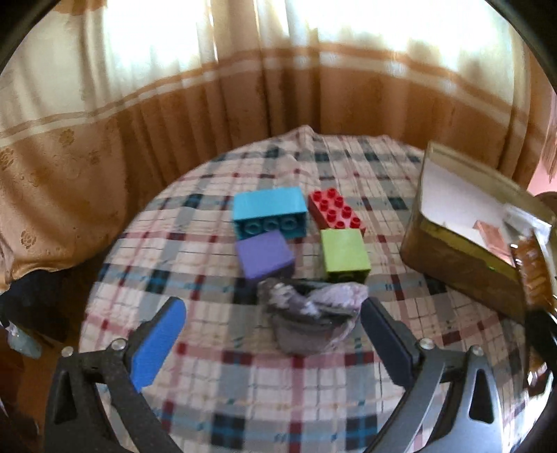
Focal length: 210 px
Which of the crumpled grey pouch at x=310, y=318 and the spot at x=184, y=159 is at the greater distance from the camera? I'd go with the spot at x=184, y=159.
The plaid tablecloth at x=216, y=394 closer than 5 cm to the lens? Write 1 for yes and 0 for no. 0
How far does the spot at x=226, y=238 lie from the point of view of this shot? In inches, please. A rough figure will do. Looks like 8 in.
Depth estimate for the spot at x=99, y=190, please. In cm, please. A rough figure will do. It's 75 cm away.
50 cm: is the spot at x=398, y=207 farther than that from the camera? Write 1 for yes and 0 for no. 0
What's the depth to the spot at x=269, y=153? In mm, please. I'd estimate 300 mm.
